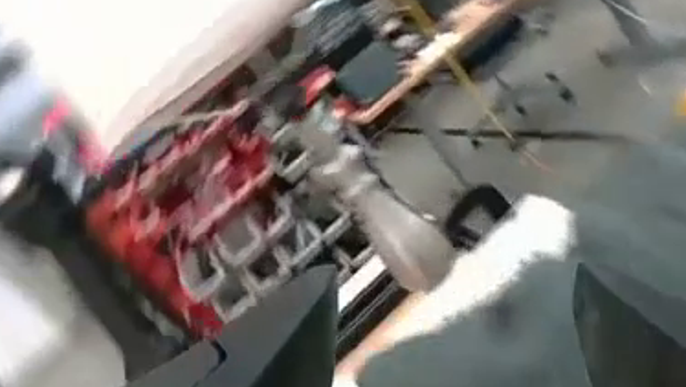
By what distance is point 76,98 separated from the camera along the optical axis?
394 mm

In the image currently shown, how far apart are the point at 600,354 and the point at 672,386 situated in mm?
20

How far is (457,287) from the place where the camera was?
1.372 feet

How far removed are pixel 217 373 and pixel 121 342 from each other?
703 mm

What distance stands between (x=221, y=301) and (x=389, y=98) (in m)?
0.999

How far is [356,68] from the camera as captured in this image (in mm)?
2282

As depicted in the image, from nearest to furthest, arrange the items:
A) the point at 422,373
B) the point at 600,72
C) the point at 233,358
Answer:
1. the point at 233,358
2. the point at 422,373
3. the point at 600,72

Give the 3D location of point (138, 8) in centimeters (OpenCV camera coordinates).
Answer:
(-11.9, -10.8, 35.6)

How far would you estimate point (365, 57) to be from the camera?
2.280 metres

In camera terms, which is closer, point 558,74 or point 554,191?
point 554,191

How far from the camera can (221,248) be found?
2279 mm

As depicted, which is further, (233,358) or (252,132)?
(252,132)

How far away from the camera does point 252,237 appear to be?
89.00 inches

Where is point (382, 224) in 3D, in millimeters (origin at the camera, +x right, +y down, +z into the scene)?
(35, 26, 505)

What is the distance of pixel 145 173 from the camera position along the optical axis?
2.280 metres

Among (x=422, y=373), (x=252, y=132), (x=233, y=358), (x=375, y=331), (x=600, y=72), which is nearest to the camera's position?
(x=233, y=358)

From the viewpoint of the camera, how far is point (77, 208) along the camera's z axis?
2.408 feet

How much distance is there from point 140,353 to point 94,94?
1.366 ft

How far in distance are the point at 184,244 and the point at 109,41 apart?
81.88 inches

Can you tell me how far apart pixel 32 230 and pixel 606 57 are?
117.98 inches

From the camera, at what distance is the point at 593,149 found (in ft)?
7.924

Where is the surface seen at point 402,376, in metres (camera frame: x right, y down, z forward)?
(0.025, 0.077, 0.248)

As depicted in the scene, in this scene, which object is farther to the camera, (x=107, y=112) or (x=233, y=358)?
(x=107, y=112)
